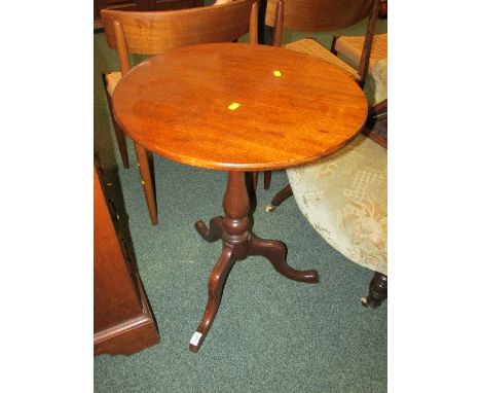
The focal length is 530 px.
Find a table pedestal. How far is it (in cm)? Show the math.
Pixel: (238, 250)
Edge pixels: (195, 351), (245, 174)
Size in pixels = √((245 − 195)² + (351 − 174)²) = 184 px
Actual size ≈ 49.4 cm
Depth = focal length × actual size / size in pixels = 530 × 49.4 / 184 = 142.3 cm
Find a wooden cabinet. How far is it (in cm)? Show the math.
Pixel: (116, 288)
Edge pixels: (94, 171), (128, 354)
Size in pixels = √((128 − 94)² + (354 − 171)²) = 186 px
Actual size ≈ 44.8 cm
Depth = focal length × actual size / size in pixels = 530 × 44.8 / 186 = 127.7 cm
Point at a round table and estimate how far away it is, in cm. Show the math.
Pixel: (239, 130)
Edge pixels: (199, 346), (230, 43)
Size in pixels = √((230 − 199)² + (346 − 43)²) = 305 px
Actual size ≈ 64.8 cm
Depth = focal length × actual size / size in pixels = 530 × 64.8 / 305 = 112.6 cm
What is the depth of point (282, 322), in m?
1.461
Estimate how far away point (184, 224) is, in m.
1.730
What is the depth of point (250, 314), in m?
1.480
